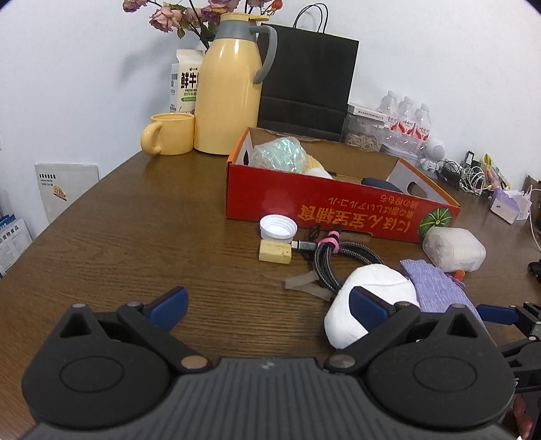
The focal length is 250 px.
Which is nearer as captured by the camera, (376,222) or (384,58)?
(376,222)

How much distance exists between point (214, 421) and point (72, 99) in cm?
105.4

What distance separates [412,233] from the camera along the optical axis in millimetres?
310

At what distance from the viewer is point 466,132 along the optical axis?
67.0 centimetres

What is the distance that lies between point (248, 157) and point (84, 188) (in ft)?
2.69

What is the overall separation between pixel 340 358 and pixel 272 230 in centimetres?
20.9

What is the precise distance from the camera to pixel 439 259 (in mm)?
269

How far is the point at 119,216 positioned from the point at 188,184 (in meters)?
0.12

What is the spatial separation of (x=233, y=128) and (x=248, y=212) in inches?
10.27

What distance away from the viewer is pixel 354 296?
126mm

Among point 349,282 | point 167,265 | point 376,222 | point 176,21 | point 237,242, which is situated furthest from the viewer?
point 176,21

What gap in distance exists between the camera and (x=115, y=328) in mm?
79

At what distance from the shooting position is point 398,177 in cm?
46.4

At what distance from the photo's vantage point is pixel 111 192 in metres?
0.32

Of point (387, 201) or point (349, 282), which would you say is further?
point (387, 201)

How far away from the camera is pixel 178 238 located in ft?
0.85

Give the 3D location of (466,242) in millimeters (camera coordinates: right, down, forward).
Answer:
(267, 22, 265)

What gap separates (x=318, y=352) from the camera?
0.555 feet

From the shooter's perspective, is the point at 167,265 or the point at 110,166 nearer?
the point at 167,265

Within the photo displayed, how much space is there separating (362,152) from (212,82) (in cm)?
32.8

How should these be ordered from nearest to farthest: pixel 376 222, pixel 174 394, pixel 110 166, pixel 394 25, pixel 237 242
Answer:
1. pixel 174 394
2. pixel 237 242
3. pixel 376 222
4. pixel 394 25
5. pixel 110 166

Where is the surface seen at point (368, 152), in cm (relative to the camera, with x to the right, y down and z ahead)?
(20.1, -15.0, 47.0)

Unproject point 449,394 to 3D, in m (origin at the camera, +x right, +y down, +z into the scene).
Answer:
(0.042, 0.039, 0.038)
